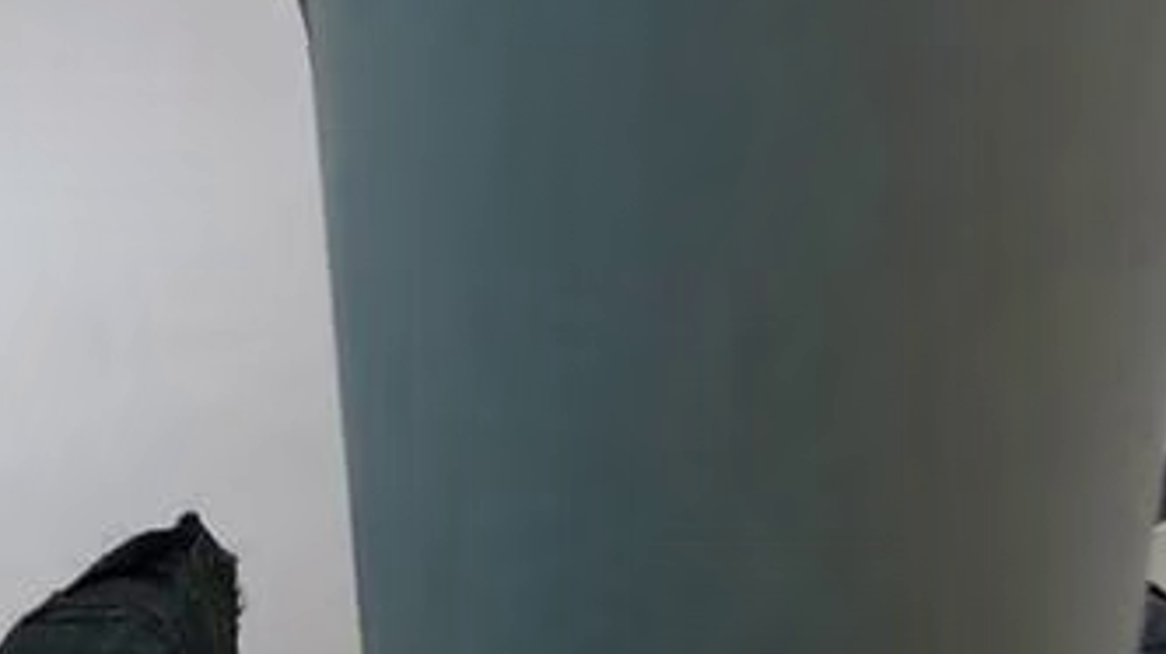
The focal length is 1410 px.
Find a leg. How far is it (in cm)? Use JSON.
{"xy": [758, 477], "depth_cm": 5.4}
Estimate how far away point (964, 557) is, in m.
0.056
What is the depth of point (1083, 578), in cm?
5.8
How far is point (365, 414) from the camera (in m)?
0.066
